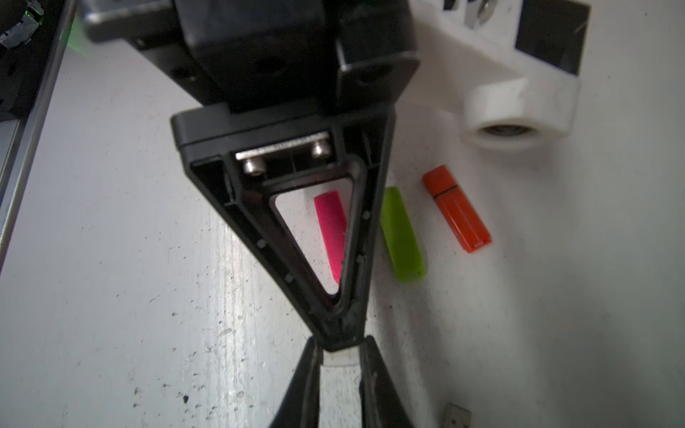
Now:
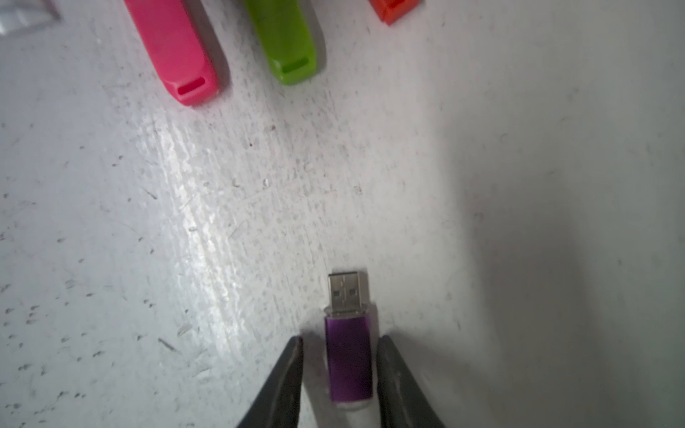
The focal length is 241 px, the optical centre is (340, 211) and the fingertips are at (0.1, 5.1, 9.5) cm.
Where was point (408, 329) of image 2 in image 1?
out of view
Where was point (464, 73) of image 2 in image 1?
[521, 290]
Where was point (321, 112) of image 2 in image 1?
[423, 302]
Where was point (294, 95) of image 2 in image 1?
[405, 287]
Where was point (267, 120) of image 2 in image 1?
[387, 301]
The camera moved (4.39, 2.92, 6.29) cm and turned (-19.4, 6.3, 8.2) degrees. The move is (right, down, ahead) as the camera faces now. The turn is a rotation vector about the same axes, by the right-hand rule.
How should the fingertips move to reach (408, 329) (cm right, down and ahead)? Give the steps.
In image 1: out of view, so can't triangulate
Estimated depth ~ 9.9 cm
Right of the camera ~ 2.8 cm
Down from the camera ~ 4.5 cm
Offset = (right, down, depth) - fingertips = (2.8, 4.5, 9.9) - (0.1, 5.1, 9.5) = (2.7, -0.6, 0.4) cm
Between the fingers? maybe
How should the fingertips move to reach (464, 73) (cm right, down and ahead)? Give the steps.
In image 1: (521, 290)
Lens distortion: small, but non-square pixels can throw off triangulation
Estimated depth ~ 9.7 cm
Right of the camera ~ 5.0 cm
Down from the camera ~ -5.2 cm
Offset = (right, down, depth) - fingertips = (5.0, -5.2, 9.7) - (0.1, 5.1, 9.5) = (4.9, -10.3, 0.2) cm
Between the fingers? no
